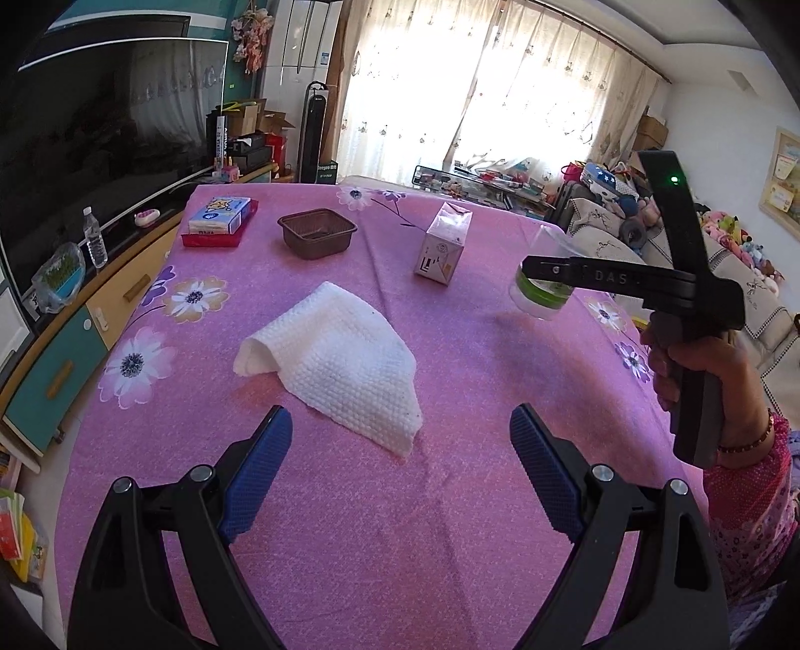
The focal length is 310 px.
Estimate how far from the lens the brown tray is. Measure in centimetres.
28.8
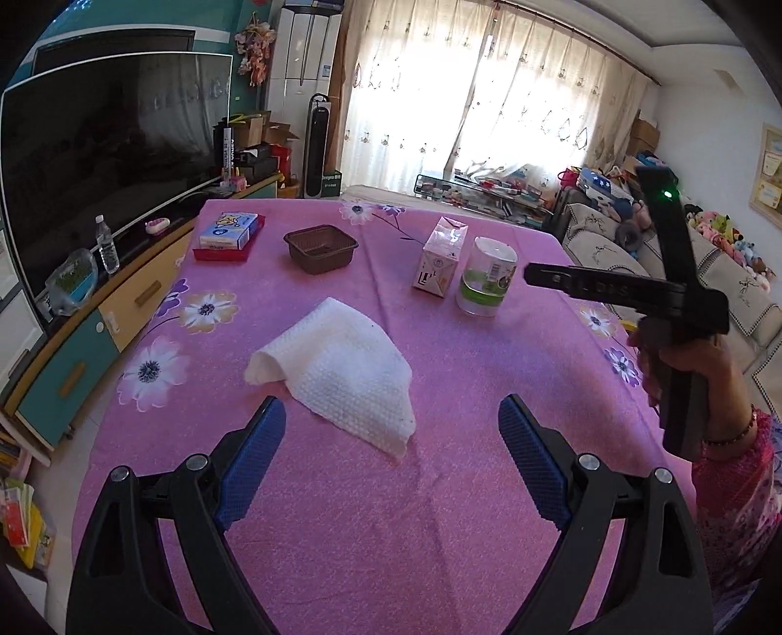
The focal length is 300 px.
Estimate how far from the lens the pink carton is. Measure in centimetres.
31.5
